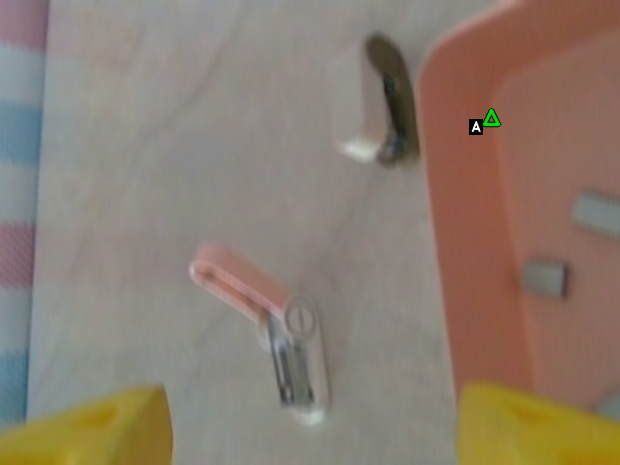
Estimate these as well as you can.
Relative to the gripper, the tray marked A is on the right.
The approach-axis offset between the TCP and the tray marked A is 7.1in.
